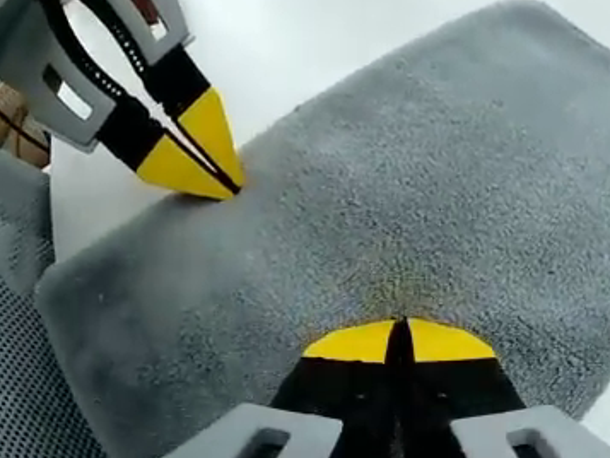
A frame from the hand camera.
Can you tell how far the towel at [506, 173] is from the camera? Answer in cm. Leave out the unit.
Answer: 14.3
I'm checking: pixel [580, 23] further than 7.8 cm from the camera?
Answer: Yes
